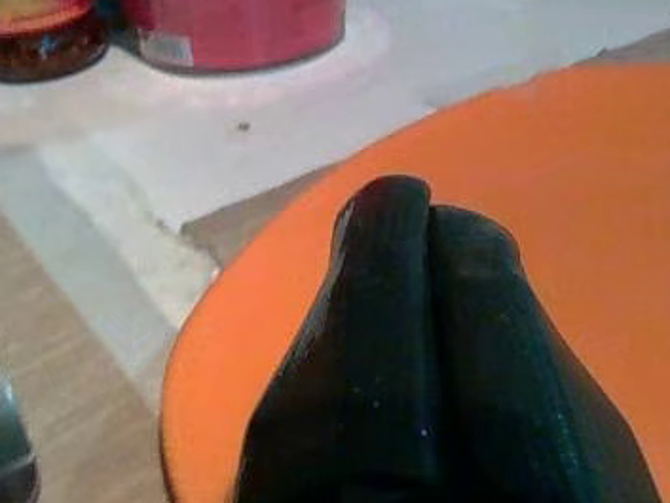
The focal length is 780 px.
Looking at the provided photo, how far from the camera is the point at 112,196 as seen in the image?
10.41 inches

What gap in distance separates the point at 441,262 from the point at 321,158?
20.2cm

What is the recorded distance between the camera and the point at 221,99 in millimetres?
325

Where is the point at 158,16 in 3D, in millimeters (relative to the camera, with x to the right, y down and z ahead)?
(-78, -105, 331)

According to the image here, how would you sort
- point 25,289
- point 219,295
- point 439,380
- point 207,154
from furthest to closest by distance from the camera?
point 207,154 > point 25,289 > point 219,295 > point 439,380

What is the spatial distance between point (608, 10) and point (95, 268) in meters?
0.291

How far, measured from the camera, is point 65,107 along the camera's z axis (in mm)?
327

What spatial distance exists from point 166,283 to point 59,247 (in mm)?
43

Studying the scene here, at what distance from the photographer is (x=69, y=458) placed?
0.174 m

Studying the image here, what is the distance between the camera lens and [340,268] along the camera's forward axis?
7.9 cm

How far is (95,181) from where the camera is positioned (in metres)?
0.274

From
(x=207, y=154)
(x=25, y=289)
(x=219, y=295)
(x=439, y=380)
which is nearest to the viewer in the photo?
(x=439, y=380)

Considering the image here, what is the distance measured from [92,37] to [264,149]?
129mm

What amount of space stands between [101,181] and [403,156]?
111mm

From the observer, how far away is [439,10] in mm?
396

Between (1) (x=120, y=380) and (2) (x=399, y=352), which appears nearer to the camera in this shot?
(2) (x=399, y=352)

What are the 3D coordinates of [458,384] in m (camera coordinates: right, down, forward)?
(0.011, 0.011, 0.066)

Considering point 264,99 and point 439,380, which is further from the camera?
point 264,99

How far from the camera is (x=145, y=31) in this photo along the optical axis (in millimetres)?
344

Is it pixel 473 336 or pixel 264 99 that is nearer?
pixel 473 336

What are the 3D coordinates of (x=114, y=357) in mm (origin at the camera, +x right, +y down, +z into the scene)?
(-56, 27, 199)

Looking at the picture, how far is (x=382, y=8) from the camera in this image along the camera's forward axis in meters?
0.403
